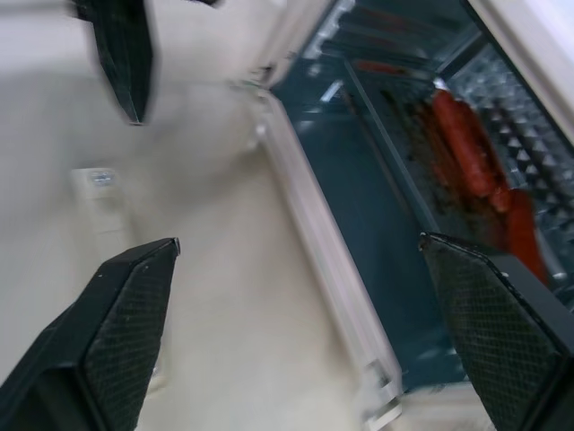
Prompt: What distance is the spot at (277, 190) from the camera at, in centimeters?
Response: 28.7 cm

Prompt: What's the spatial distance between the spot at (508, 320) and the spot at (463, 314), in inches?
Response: 0.6 in

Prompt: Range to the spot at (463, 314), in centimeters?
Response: 8.0 cm

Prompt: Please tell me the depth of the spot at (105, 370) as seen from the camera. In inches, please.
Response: 2.4 in

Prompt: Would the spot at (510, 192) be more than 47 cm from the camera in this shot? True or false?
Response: false

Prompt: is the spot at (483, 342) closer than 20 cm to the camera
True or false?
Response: true

